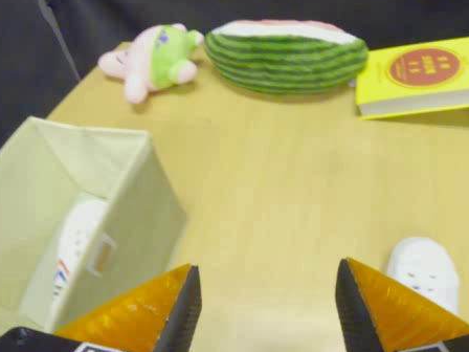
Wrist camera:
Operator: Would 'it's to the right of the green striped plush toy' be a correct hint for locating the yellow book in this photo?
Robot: Yes.
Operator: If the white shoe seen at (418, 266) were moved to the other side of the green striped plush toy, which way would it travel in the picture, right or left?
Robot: Left.
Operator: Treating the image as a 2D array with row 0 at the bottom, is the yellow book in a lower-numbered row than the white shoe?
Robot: No.
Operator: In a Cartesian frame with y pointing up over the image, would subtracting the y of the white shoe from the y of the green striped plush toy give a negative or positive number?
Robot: Positive.
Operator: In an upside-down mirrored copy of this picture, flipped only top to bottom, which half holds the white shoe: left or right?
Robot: Right.
